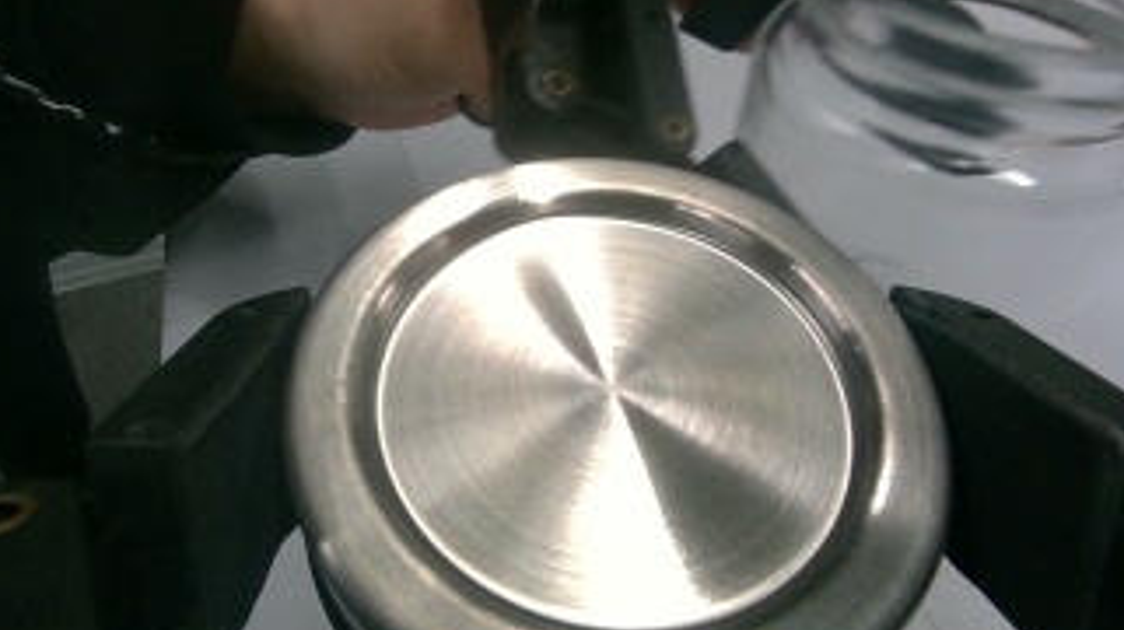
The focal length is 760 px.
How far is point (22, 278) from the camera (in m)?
0.415
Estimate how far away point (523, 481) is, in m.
0.071
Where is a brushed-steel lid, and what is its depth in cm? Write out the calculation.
Position in the image: (618, 453)
Edges: (288, 433), (940, 433)
Size in the image = 940 - 288 = 652 px
Physical size ~ 6.2 cm
Depth = focal length * physical size / size in the image = 760 * 6.2 / 652 = 7.2 cm
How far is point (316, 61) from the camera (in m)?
0.209
